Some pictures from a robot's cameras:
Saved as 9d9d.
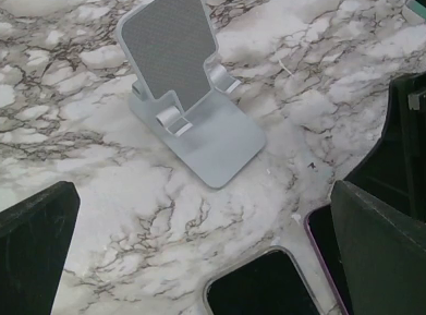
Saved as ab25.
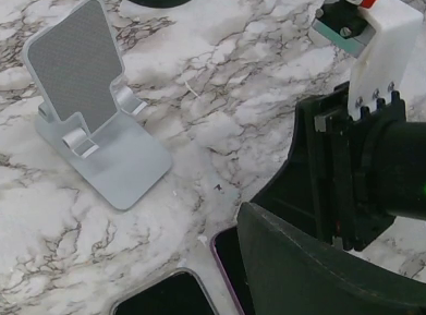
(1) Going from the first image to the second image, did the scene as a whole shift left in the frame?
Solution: Yes.
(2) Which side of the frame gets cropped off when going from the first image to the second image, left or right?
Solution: Left.
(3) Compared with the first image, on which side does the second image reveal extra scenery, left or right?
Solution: Right.
